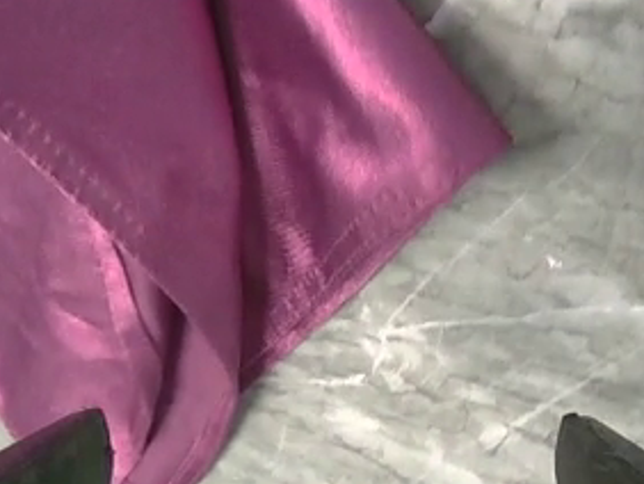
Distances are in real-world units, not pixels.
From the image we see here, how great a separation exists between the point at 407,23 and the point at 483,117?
0.072ft

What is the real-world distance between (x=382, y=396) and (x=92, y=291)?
92mm

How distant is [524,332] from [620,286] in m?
0.03

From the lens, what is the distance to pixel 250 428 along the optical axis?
0.27 meters

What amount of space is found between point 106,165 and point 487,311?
0.288 feet

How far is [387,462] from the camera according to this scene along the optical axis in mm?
247

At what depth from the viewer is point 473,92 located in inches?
6.75

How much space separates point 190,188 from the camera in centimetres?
19.7

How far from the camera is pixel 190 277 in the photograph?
210mm

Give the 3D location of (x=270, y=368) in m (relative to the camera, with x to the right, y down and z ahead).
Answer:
(-0.014, 0.035, 0.245)

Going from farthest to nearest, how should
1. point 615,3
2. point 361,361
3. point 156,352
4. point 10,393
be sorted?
point 10,393, point 156,352, point 361,361, point 615,3

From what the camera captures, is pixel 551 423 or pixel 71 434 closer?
pixel 71 434

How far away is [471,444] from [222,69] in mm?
112

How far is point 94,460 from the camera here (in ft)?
0.46

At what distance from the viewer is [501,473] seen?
8.98 inches

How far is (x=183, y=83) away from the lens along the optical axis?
0.18 metres

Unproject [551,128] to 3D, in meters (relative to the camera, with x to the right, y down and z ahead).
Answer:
(0.043, -0.021, 0.170)

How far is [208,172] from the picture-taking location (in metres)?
0.20

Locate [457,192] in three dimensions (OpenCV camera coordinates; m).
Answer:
(0.028, -0.010, 0.187)

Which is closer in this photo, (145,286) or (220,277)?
(220,277)

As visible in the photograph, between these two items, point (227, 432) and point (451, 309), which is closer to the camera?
point (451, 309)

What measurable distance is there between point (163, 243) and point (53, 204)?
0.06m

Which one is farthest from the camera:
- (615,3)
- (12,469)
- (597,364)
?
(597,364)
